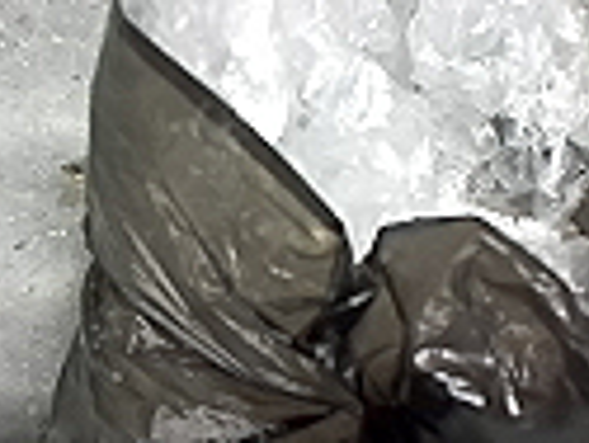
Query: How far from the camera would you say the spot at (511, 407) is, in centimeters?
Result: 11.1cm.
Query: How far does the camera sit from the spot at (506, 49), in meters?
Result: About 0.167m.
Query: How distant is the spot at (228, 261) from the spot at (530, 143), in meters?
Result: ~0.135m
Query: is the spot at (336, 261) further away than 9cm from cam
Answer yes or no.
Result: Yes.
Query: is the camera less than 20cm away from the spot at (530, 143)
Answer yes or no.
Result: Yes.
